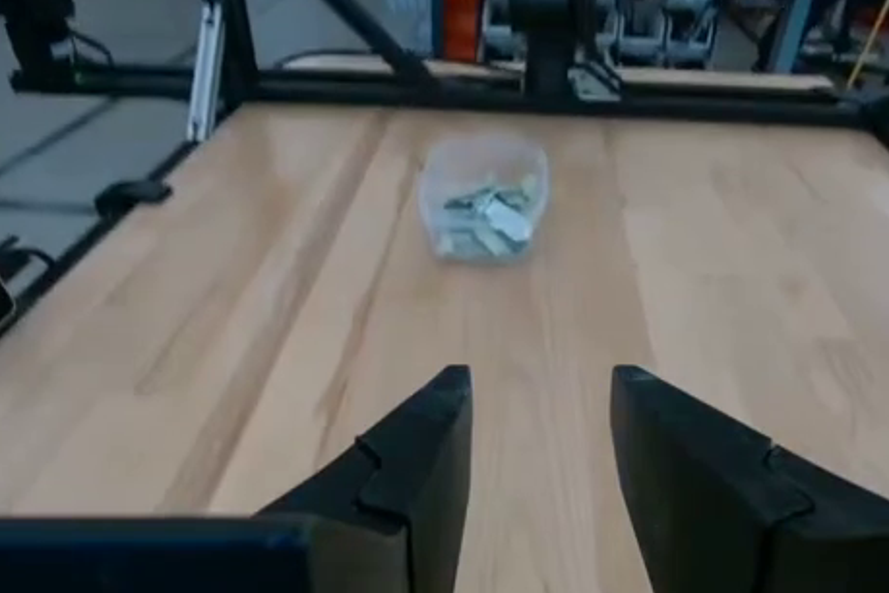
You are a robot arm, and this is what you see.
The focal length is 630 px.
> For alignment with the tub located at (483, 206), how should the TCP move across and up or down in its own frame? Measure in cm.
left: 0.7, down: 5.9
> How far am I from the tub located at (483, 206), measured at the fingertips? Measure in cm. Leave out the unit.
38.3
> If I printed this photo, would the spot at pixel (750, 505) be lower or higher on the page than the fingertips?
lower
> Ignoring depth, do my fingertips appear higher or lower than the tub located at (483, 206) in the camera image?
lower
